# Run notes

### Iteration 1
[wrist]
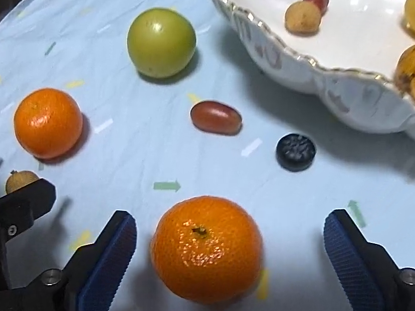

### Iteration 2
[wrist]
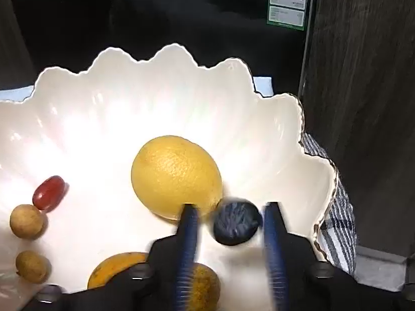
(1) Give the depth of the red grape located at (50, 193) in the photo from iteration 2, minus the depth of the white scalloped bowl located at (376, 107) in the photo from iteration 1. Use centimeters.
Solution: 9.2 cm
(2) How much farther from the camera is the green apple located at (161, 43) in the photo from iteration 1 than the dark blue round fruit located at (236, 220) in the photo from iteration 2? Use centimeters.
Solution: 7.0 cm
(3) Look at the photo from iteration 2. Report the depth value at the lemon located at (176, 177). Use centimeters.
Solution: about 18.2 cm
